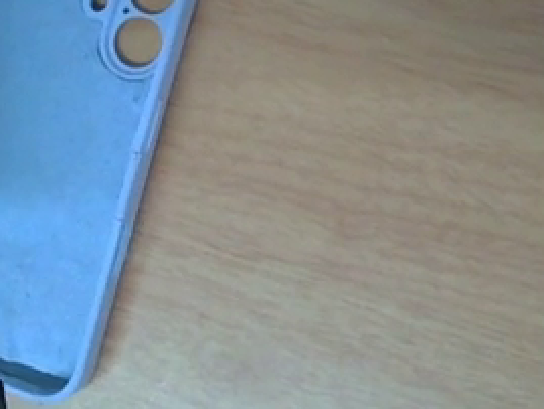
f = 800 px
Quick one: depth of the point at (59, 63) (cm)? Roughly 25.9 centimetres.
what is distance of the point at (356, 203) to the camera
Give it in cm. Close to 23.8 centimetres.
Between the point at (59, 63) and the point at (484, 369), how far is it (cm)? Around 16.3 centimetres.
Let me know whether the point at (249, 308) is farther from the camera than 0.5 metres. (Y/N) N
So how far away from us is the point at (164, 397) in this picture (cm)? The point at (164, 397) sits about 25.6 centimetres away.
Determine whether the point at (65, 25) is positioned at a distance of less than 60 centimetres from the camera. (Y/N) Y
